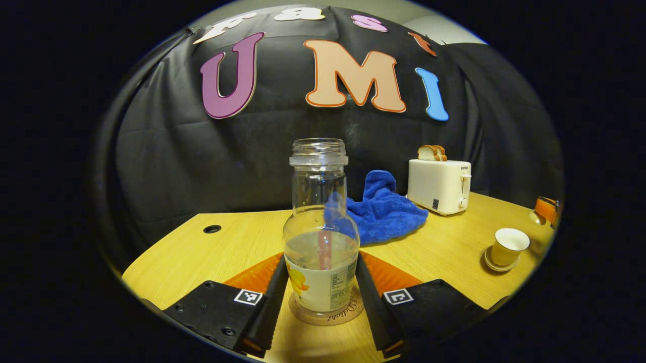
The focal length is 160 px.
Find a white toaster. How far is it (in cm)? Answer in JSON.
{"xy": [438, 178], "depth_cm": 33.9}
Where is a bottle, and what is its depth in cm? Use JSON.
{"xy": [319, 230], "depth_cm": 9.6}
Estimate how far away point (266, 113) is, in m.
0.372
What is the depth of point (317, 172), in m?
0.092
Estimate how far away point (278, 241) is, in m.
0.282
